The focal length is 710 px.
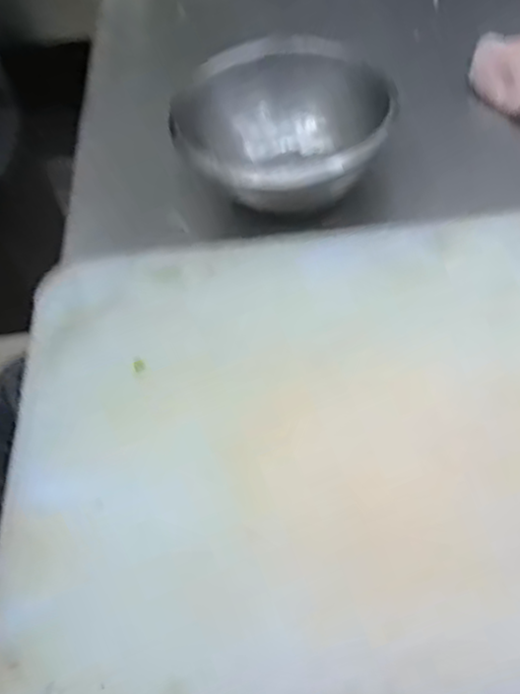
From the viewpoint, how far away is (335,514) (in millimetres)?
367

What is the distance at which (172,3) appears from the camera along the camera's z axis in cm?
79.3

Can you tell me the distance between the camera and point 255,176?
1.627ft

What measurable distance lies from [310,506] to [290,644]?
77 millimetres

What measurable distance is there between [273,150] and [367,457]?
0.282 m

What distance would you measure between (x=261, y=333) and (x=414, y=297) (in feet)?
0.318

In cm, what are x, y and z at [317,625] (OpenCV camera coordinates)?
(2.7, 13.5, 32.7)

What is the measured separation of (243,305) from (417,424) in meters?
0.136

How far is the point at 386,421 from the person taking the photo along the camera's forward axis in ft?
1.318

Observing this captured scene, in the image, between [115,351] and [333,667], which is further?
[115,351]

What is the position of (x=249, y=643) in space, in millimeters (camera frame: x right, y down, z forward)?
(-6, 141, 322)

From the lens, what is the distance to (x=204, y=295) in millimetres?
476

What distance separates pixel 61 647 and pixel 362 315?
255mm

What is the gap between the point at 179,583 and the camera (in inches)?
13.82

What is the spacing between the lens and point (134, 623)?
1.114ft

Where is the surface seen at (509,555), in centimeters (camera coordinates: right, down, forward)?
(13.0, 10.8, 34.6)

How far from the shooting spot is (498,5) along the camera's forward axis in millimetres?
700

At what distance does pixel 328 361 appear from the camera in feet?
1.426

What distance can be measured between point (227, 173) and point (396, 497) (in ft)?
0.788
